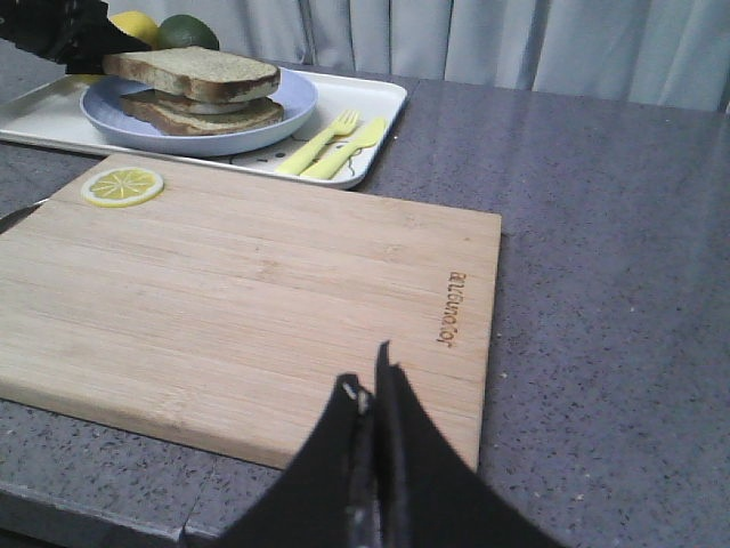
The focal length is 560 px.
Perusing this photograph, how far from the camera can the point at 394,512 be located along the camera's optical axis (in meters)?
0.072

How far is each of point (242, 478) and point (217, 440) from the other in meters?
0.021

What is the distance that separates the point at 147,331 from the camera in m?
0.310

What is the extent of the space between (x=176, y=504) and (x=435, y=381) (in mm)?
133

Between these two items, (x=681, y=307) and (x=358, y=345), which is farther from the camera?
(x=681, y=307)

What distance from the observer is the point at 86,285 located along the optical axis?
0.338 m

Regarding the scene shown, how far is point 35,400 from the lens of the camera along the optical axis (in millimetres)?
281

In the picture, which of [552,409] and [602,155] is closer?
[552,409]

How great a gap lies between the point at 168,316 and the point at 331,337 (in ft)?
0.308

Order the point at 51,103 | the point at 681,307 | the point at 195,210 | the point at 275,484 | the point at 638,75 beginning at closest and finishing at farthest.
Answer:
1. the point at 275,484
2. the point at 681,307
3. the point at 195,210
4. the point at 51,103
5. the point at 638,75

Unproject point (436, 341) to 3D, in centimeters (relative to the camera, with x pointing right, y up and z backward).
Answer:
(4.2, -4.5, -31.2)

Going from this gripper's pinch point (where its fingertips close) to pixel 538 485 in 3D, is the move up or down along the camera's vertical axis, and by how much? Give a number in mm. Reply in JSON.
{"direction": "down", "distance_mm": 72}

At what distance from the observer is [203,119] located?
1.699 feet

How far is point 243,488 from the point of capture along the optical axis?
25.5 centimetres

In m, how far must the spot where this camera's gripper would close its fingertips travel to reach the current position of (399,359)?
0.186

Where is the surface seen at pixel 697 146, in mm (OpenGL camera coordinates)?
(353, 120, -596)

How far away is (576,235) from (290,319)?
9.72 inches

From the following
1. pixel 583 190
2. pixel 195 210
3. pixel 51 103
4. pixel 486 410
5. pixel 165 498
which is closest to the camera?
pixel 165 498

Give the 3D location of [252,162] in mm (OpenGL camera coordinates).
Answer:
(-99, 90, -515)

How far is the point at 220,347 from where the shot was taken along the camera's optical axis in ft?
0.992

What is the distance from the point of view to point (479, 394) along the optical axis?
28.3 centimetres

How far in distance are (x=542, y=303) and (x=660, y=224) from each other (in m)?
0.165

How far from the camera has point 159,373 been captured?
0.286m

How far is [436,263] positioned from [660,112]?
466 mm

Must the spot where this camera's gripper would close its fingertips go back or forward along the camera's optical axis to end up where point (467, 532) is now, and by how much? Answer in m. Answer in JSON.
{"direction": "back", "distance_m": 0.054}

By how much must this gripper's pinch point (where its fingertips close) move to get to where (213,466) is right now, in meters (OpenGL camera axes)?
(-0.072, -0.064, -0.147)

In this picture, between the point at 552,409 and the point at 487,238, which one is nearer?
the point at 552,409
